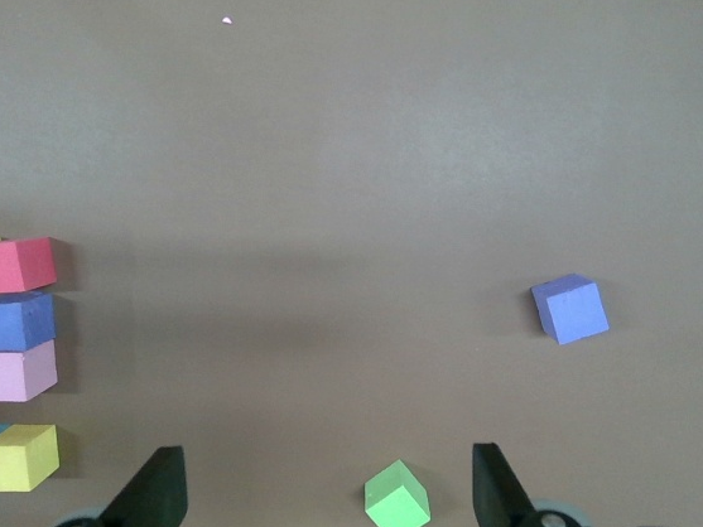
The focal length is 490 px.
> Can you tell how far the point at (136,319) is from the camera in m?
Roughly 0.645 metres.
> Can you tell how far the point at (187,455) is from the camera in m?
Roughly 0.671 metres.
> Can you tell how far the point at (58,37) is from the camera in m?
Roughly 0.594 metres.
> Can you tell how far the point at (564,145) is from the camera in m?
Roughly 0.574 metres.
> Can you tell how far the point at (504,383) is from the camera in m?
Roughly 0.624 metres.
> Can you tell how far the point at (283,411) is from the camera in m?
Roughly 0.651 metres.
> How far does the point at (187,455) sit from the point at (504,383) in m?
I get 0.441 metres.
